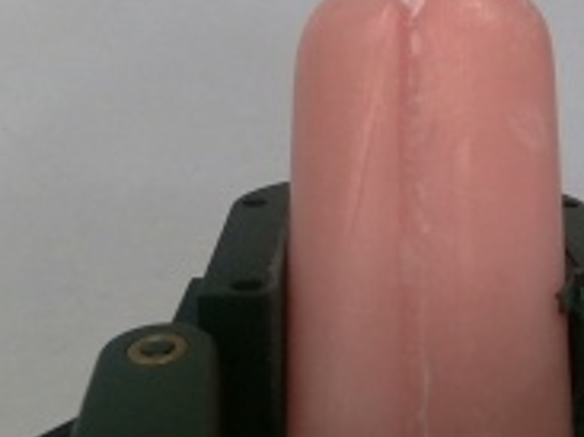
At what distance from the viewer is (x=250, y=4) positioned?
20.1 centimetres

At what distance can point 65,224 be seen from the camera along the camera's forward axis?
0.590 ft

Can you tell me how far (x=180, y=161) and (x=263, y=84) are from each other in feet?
0.102

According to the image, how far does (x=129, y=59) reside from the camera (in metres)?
0.195

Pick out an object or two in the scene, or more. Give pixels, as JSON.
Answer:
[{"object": "pink sausage", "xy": [422, 307]}]

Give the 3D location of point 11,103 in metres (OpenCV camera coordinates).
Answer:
(-0.072, -0.030, 0.190)

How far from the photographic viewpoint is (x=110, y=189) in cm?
18.3

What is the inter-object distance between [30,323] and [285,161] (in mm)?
75

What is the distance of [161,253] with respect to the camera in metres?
0.178

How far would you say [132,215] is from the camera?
181 mm

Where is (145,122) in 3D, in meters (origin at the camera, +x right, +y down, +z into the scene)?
(-0.038, -0.025, 0.189)

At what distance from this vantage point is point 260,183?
18.4 centimetres

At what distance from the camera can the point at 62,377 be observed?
0.167 m
